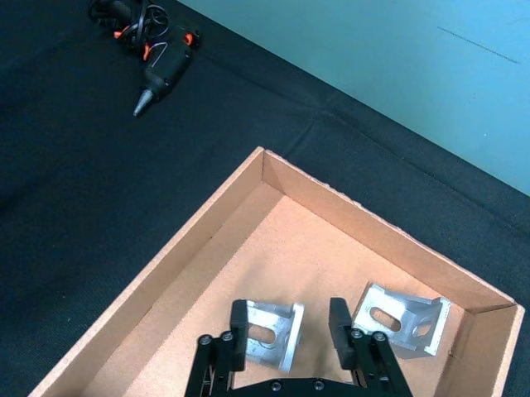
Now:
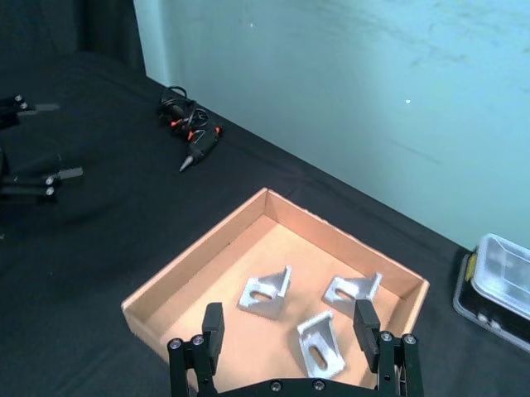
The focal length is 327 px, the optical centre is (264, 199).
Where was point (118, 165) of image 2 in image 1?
[42, 112]
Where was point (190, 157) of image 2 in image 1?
[148, 92]
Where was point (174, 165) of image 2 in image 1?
[127, 104]
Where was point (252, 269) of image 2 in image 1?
[246, 281]
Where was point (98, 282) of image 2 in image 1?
[16, 321]
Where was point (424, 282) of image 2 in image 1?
[517, 308]
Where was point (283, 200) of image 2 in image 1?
[290, 167]
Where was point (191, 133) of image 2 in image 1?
[148, 48]
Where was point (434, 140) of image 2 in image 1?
[515, 26]
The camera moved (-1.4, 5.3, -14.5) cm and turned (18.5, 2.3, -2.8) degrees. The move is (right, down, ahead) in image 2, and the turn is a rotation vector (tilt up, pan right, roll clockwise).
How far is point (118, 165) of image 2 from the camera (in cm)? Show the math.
In image 1: (42, 112)
Lens distortion: small
With the camera's turn undone = (42, 112) rotated by (-18.5, -2.3, 2.8) degrees = (33, 208)
Shift in x = 33 - 118 = -85 px
Pixels from centre = 33 - 264 = -231 px
Depth = (focal length * move right - pixels from centre * move ahead) / shift = (327 * (-1.4) - (-231) * (-14.5)) / (-85) = (-457.8 - 3349.5) / (-85) = -3807.3 / (-85) = 44.8 cm
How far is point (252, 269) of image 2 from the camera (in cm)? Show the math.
In image 1: (246, 281)
Lens distortion: small
With the camera's turn undone = (246, 281) rotated by (-18.5, -2.3, 2.8) degrees = (221, 407)
Shift in y = 407 - 269 = 138 px
Pixels from centre = 407 - 199 = 208 px
Depth = (focal length * move down - pixels from centre * move ahead) / shift = (327 * 5.3 - 208 * (-14.5)) / 138 = (1733.1 - (-3016)) / 138 = 4749.1 / 138 = 34.4 cm
